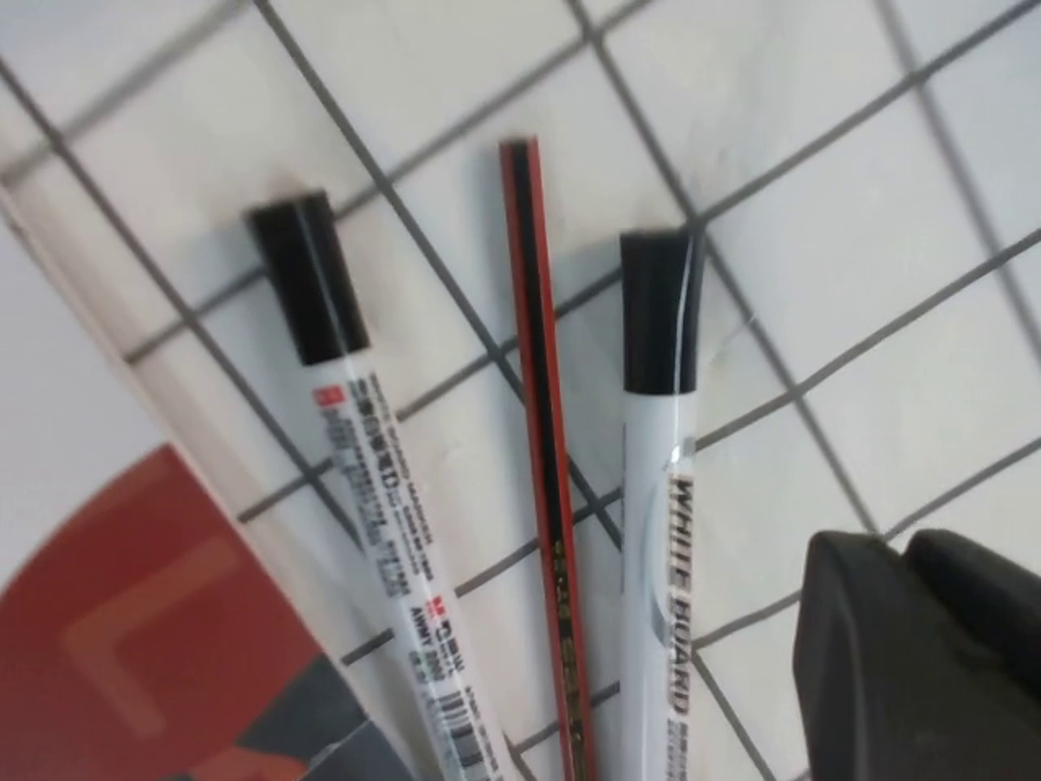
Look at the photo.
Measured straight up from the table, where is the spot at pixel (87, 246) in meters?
0.000 m
